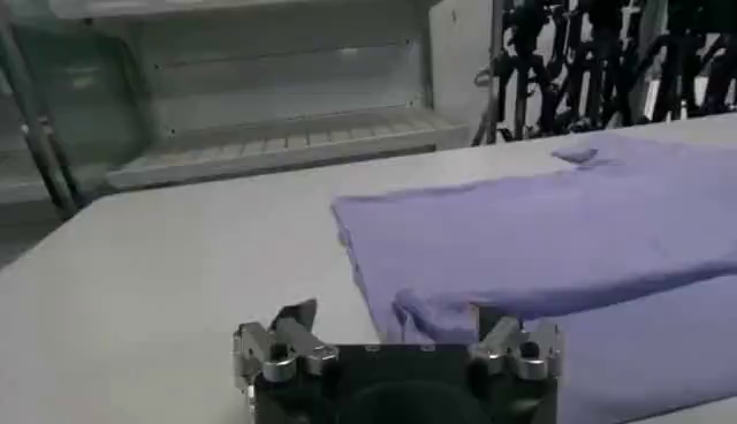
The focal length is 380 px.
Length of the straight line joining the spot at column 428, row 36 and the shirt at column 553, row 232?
roughly 1.069m
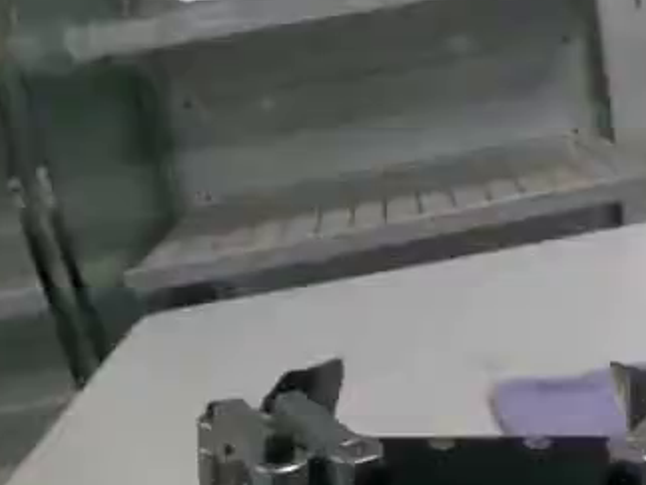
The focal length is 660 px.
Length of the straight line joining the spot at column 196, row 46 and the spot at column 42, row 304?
roughly 0.572m
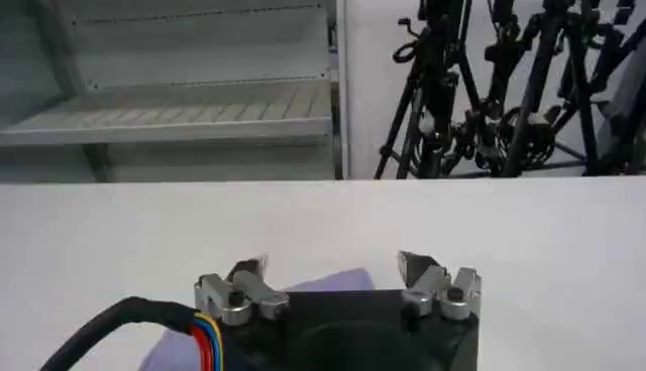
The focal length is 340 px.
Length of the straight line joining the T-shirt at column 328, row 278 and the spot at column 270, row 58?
roughly 0.950m
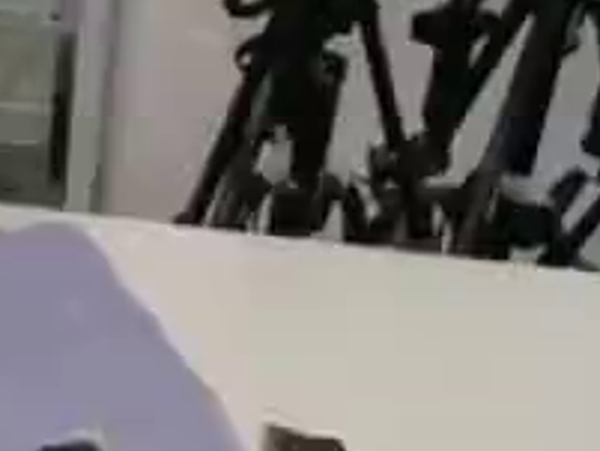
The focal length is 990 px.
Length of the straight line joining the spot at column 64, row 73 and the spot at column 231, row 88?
roughly 0.527m
